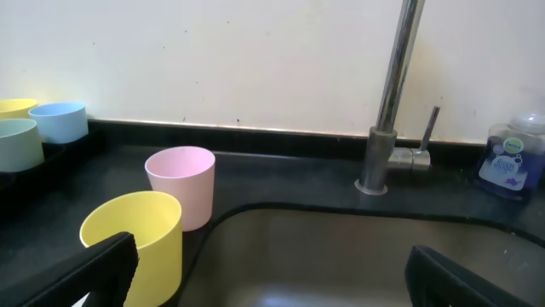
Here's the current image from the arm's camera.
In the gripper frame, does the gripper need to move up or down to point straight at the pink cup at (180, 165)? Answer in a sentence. Move down.
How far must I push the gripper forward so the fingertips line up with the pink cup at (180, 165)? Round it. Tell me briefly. About 0.22m along the axis.
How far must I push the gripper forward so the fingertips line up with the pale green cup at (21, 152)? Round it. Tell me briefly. About 0.25m along the axis.
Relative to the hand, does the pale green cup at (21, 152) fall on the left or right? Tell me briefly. Left, I think.
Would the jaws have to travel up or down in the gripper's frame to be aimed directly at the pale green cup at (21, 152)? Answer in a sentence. Go down.
